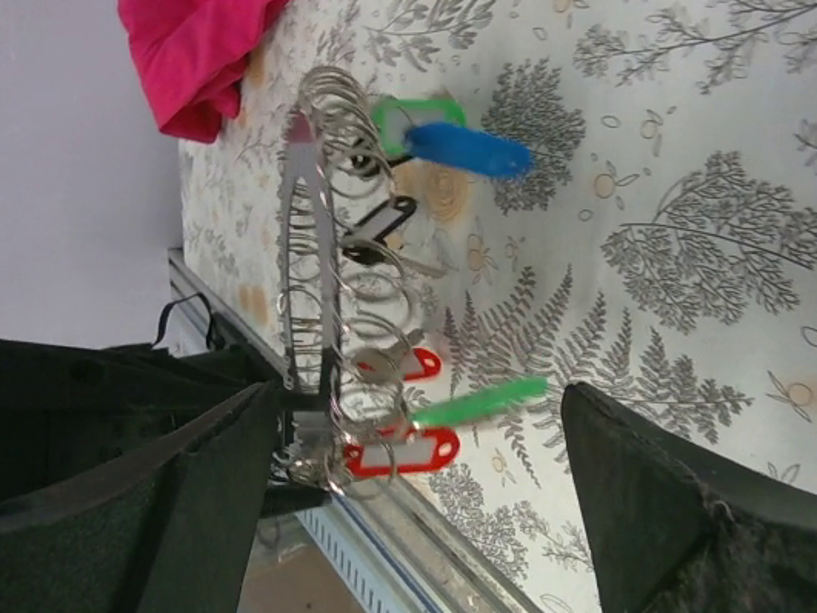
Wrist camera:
Along the gripper's pointing direction, how far is the fingertip plane from the magenta cloth at (x=197, y=0)? Reply in plain English. -> Along the gripper's pointing direction, the magenta cloth at (x=197, y=0) lies ahead of the fingertips by 15.9 in.
The magenta cloth at (x=197, y=0) on the left side of the tool? -> yes
